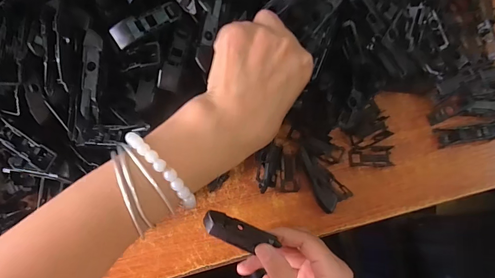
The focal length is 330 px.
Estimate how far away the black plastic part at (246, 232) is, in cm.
27.6
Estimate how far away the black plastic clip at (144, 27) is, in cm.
25.4
